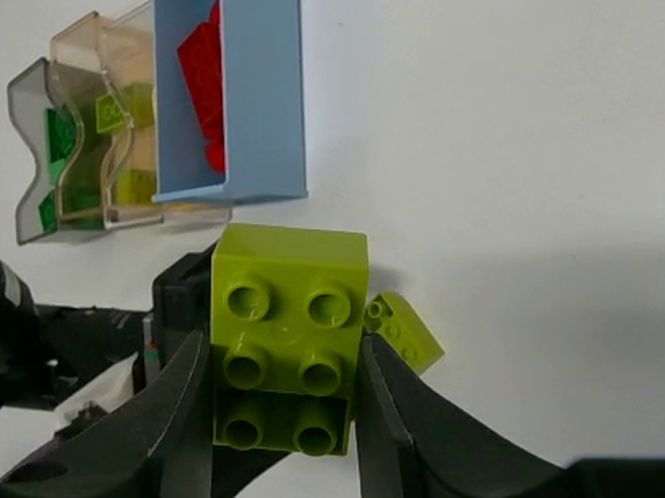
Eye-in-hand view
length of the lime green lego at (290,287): 0.049 meters.
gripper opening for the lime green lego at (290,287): 0.030 meters.
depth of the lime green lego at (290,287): 0.130 meters.
